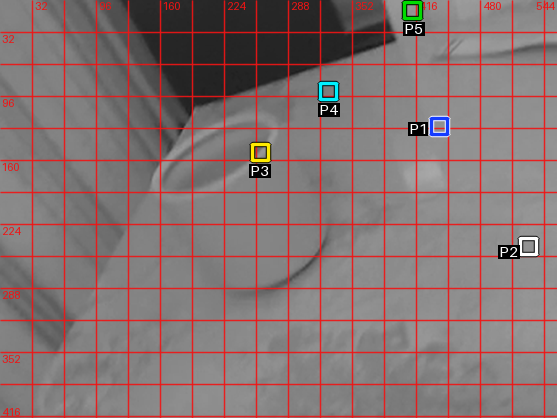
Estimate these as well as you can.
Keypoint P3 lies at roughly three hundred fifteen millimetres from the camera.
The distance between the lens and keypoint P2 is two hundred eighty-six millimetres.
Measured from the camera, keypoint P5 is five hundred ninety-nine millimetres away.
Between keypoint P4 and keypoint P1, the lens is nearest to keypoint P1.
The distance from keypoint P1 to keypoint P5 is two hundred thirty-nine millimetres.
